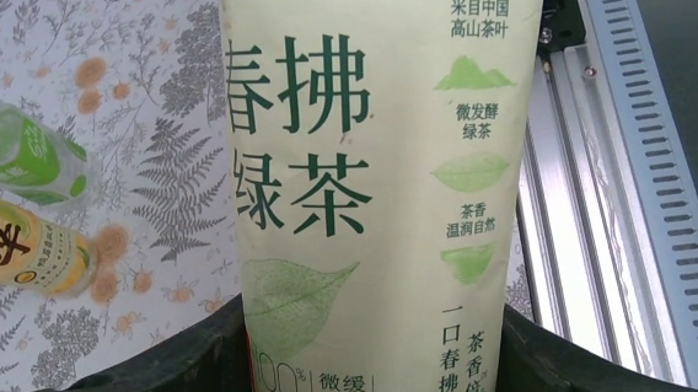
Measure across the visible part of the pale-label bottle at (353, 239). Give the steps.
True span: about 5.0 cm
Edges: (237, 227), (507, 256)
Apparent span = sqrt((507 - 237)^2 + (256 - 227)^2) = 272 px
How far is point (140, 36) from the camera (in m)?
0.535
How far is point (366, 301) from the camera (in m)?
0.081
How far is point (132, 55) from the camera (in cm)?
52.8
